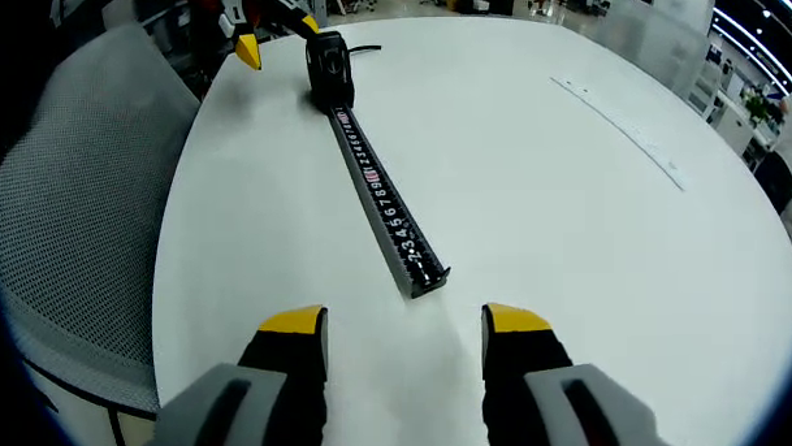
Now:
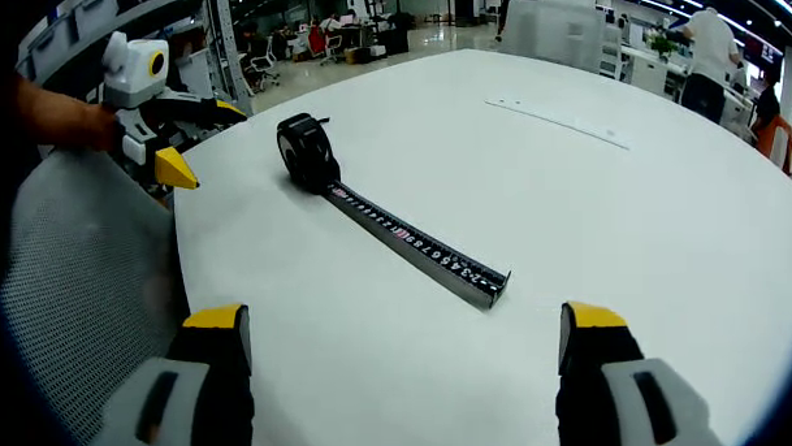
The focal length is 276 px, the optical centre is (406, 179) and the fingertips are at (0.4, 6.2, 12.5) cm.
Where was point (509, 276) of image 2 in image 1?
[447, 271]
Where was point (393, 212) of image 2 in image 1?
[377, 152]
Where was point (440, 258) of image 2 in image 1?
[392, 217]
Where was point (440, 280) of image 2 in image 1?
[380, 241]
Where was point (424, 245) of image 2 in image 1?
[386, 196]
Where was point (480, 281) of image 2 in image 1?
[417, 262]
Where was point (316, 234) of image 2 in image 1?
[300, 150]
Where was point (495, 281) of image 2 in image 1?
[430, 270]
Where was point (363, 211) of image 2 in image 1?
[352, 141]
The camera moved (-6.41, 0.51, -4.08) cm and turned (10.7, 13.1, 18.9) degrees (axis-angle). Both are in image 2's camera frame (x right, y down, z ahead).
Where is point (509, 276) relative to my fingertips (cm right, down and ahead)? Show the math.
Same point in image 1: (447, 271)
Lens distortion: too large to triangulate
Estimated depth: about 18.8 cm
Right of the camera: about 7.7 cm
Down from the camera: about 7.3 cm
Offset = (right, down, depth) - fingertips = (7.7, 7.3, 18.8) - (0.4, 6.2, 12.5) = (7.3, 1.1, 6.3) cm
Would the fingertips close on that exact spot? no
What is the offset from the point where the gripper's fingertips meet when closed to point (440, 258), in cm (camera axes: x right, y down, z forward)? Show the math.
Same point in image 1: (392, 217)
Lens distortion: small
Corrected for the turn = (392, 217) rotated by (-10.7, -13.1, -18.9) degrees = (349, 287)
Disparity in x = 349 - 440 = -91 px
Pixels from centre = 349 - 406 = -57 px
Depth = (focal length * move right - pixels from centre * move ahead) / disparity = (276 * (-6.41) - (-57) * (-4.08)) / (-91) = (-1769.16 - 232.56) / (-91) = -2001.72 / (-91) = 22.0 cm
Right of the camera: about 2.8 cm
Down from the camera: about 6.5 cm
Offset = (right, down, depth) - fingertips = (2.8, 6.5, 22.0) - (0.4, 6.2, 12.5) = (2.4, 0.3, 9.5) cm
Would the fingertips close on that exact spot? no
